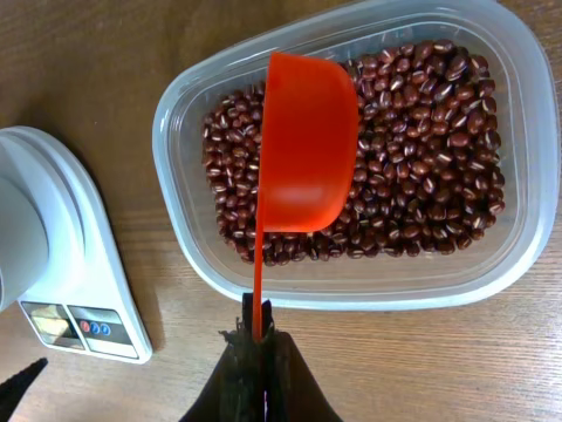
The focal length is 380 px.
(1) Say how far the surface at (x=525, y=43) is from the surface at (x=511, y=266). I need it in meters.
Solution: 0.074
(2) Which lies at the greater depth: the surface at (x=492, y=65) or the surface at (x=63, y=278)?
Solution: surface at (x=63, y=278)
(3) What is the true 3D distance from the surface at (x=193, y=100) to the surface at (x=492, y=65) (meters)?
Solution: 0.122
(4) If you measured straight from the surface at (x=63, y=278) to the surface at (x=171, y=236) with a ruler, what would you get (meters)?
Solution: 0.103
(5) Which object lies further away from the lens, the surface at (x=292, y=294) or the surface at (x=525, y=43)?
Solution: surface at (x=292, y=294)
